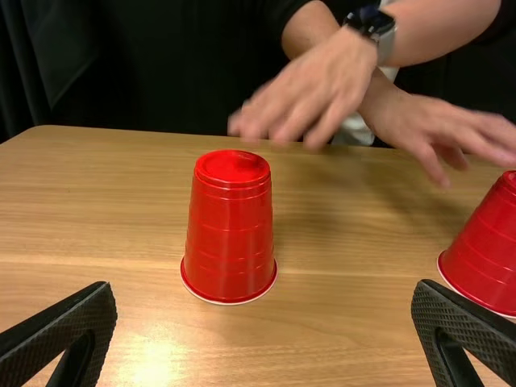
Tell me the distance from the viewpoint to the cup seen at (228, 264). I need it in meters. About 0.261 meters.
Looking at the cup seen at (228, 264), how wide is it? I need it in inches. The cup seen at (228, 264): about 2.8 inches.
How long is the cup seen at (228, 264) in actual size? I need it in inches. 5.3 inches, roughly.
